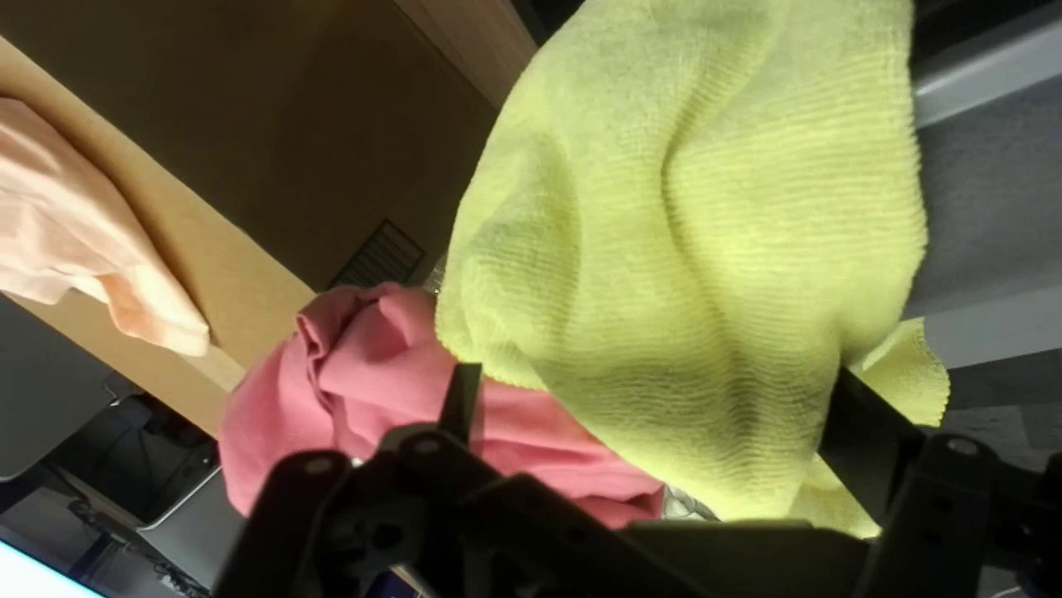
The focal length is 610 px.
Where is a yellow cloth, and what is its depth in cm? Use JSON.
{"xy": [706, 207], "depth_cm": 13.2}
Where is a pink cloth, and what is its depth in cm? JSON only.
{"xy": [365, 374], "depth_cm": 19.9}
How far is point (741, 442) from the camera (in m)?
0.148
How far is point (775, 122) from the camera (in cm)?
12.0
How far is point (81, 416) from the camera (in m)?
1.522
